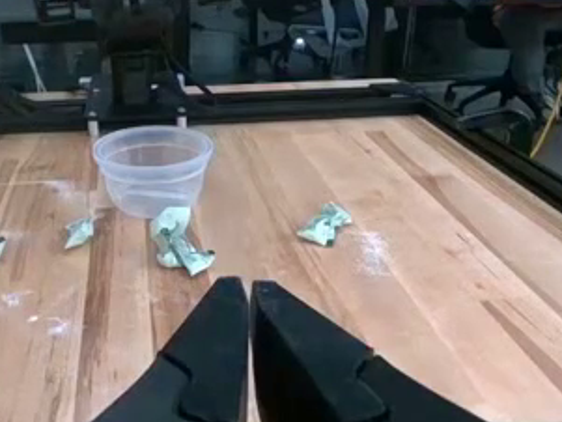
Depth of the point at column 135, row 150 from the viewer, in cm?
about 52.9cm
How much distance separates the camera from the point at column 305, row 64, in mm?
about 3133mm
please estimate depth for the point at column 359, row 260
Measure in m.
about 0.456m
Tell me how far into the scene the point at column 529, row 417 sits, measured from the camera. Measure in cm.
about 32.7cm
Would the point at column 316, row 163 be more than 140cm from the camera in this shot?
no
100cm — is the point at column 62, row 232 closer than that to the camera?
yes
